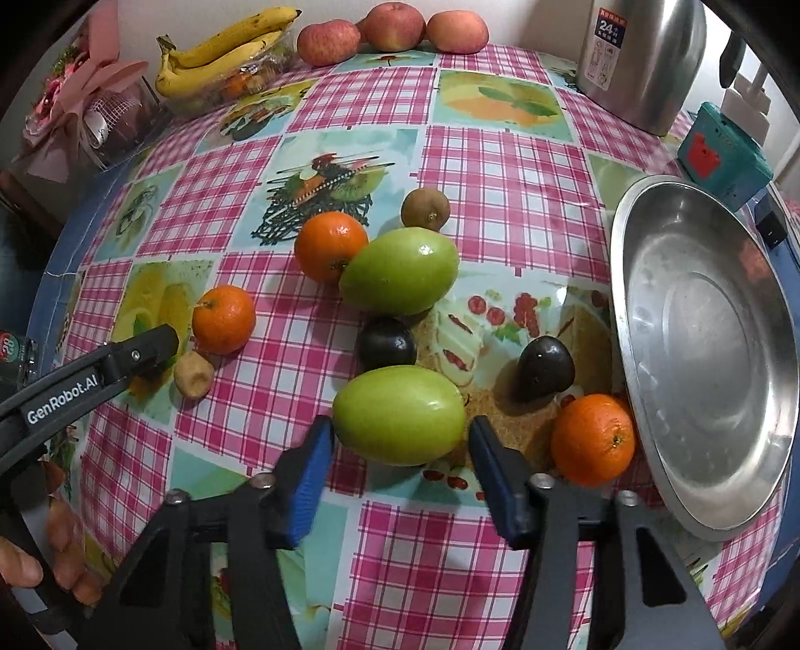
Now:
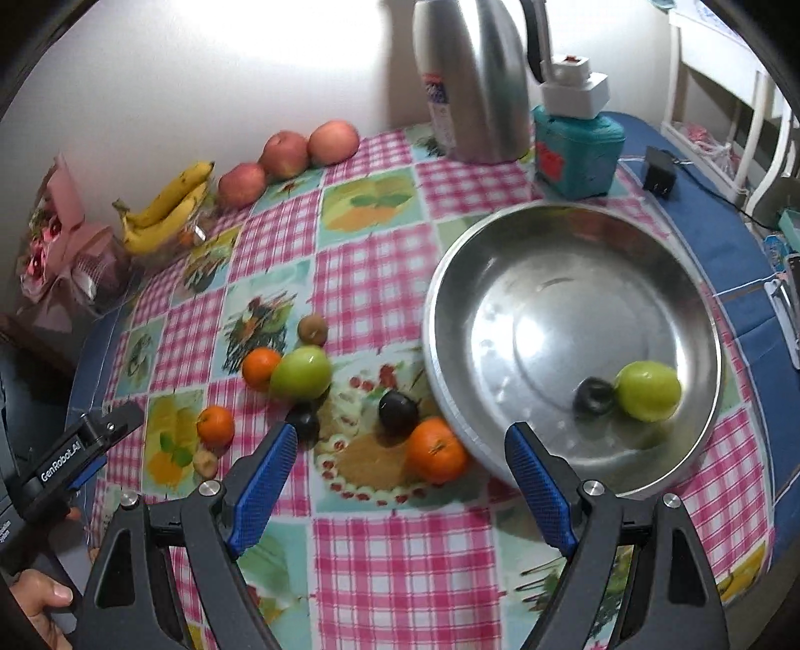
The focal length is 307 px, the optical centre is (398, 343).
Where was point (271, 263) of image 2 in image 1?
[357, 121]
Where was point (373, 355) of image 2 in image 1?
[509, 275]
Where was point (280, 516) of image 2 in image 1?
hidden
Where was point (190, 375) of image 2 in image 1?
[199, 239]
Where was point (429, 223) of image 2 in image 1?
[580, 149]
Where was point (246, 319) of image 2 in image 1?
[305, 177]
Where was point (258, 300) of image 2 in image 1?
[329, 158]
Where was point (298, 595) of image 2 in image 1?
[316, 602]
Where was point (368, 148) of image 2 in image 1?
[494, 53]
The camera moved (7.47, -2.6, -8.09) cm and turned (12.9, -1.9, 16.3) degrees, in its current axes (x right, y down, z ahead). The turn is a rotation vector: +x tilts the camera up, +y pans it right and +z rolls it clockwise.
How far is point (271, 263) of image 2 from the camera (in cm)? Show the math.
Same point in image 1: (357, 121)
Lens distortion: too large to triangulate
Depth by eye ≈ 31.7 cm
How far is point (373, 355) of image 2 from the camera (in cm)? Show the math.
Same point in image 1: (509, 275)
Lens distortion: small
With the camera's turn undone = (509, 275) rotated by (-12.9, 1.9, -16.3) degrees = (503, 315)
Disparity in x = 503 − 373 = 130 px
Pixels from centre = 503 − 398 = 105 px
Depth = (focal length × move right − pixels from centre × move ahead) / disparity = (307 × 7.47 − 105 × (-8.09)) / 130 = (2293.29 − (-849.45)) / 130 = 3142.74 / 130 = 24.2 cm
